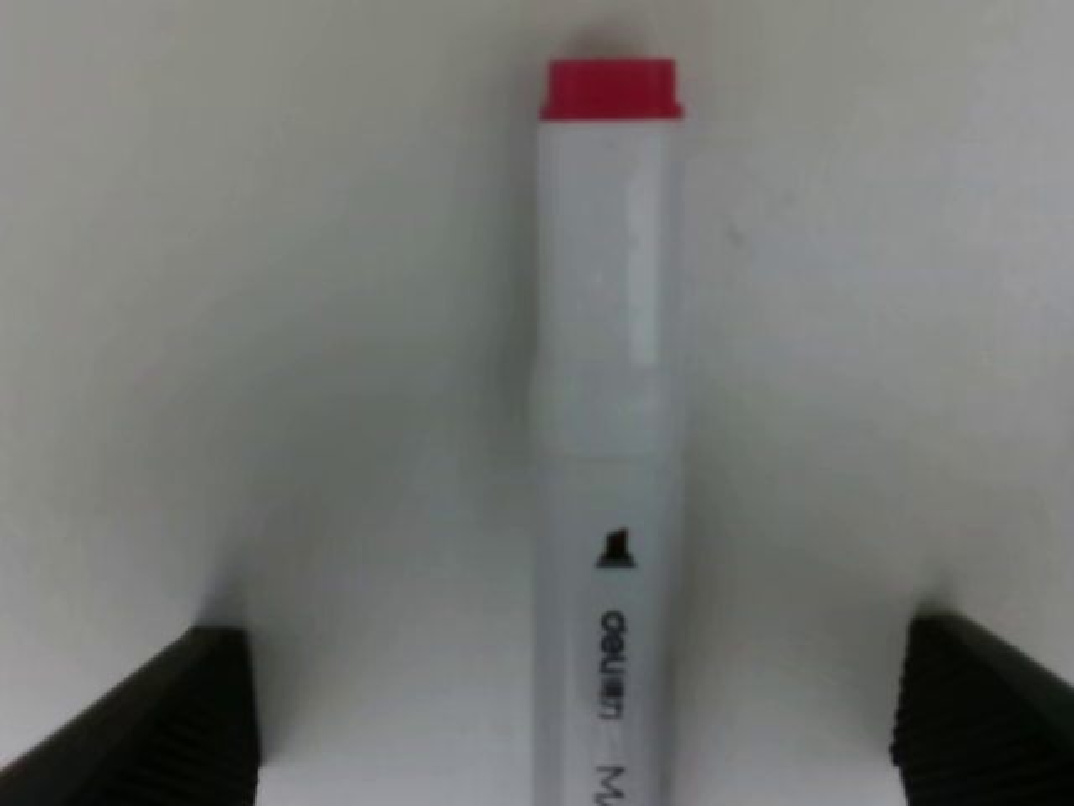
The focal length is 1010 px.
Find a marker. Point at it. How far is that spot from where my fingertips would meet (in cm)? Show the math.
Where the fingertips would meet: at (574, 658), depth ~ 12.4 cm
Marker: at (608, 418), depth ~ 9.8 cm
Ahead = object depth - fingertip depth = 9.8 - 12.4 = -2.6 cm
Right of the fingertips ~ 0.3 cm
Down from the fingertips ~ -2.9 cm
Total distance = sqrt(ahead**2 + right**2 + down**2) = sqrt((-2.6)**2 + 0.3**2 + (-2.9)**2) = 3.9 cm
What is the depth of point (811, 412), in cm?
11.1
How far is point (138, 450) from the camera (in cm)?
11.3
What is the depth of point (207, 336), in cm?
10.9
